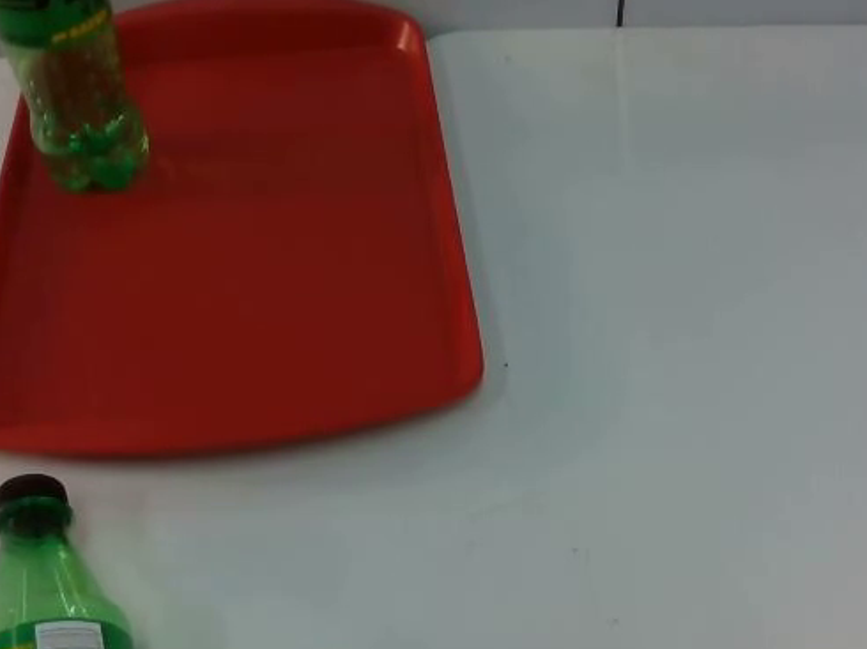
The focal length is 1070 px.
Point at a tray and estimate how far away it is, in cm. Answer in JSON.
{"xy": [250, 283], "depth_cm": 57.8}
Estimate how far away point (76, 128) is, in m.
0.610
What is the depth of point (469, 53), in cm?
71.8
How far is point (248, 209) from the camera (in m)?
0.620
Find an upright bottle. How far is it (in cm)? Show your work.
Location: (69, 80)
Edges: (23, 94), (120, 67)
Apparent size = √((120 − 23)² + (94 − 67)²) = 101 px
Actual size ≈ 5.4 cm
Depth = focal length × actual size / apparent size = 1070 × 5.4 / 101 = 57.2 cm
